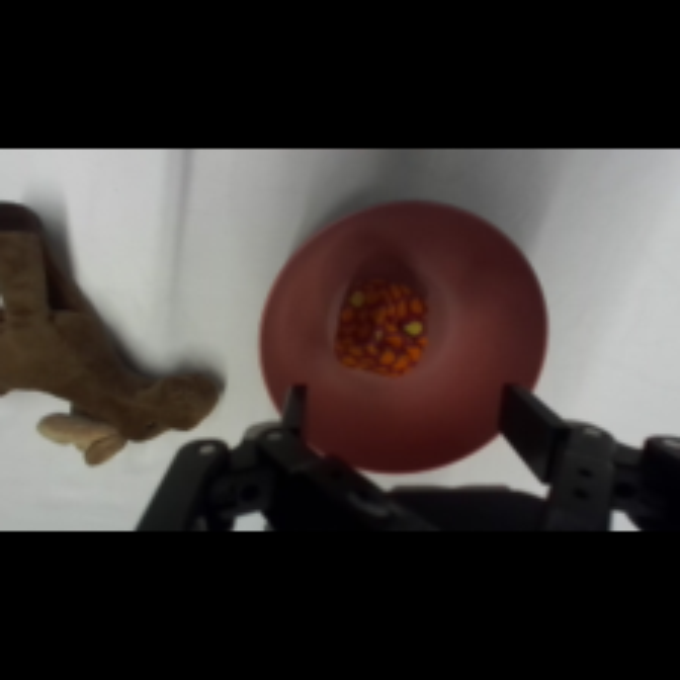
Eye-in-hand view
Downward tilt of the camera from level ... 74°
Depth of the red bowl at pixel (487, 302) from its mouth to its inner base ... 5.3 cm
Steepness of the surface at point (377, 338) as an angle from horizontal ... 10°
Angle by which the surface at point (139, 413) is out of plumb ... 87°
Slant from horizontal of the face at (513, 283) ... 63°
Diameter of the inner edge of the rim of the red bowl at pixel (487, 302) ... 16.2 cm
